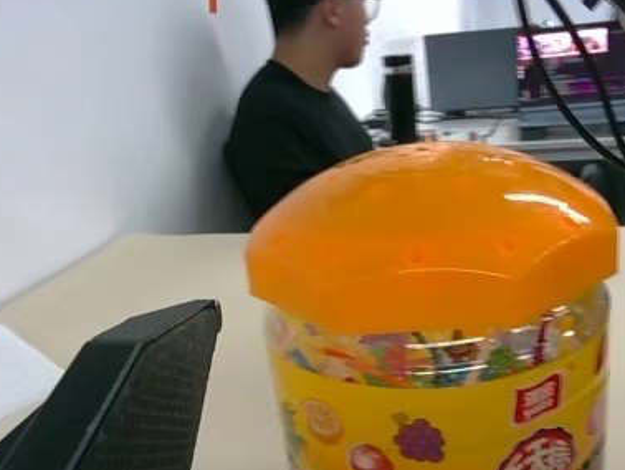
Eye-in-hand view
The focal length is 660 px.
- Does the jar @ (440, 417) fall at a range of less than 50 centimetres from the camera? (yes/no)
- Yes
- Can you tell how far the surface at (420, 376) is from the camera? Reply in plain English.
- Somewhere near 20 centimetres.
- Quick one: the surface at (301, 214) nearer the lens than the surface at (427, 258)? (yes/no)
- No
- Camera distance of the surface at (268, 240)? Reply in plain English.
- I'd say 24 centimetres.
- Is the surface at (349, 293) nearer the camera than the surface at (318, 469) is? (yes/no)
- Yes
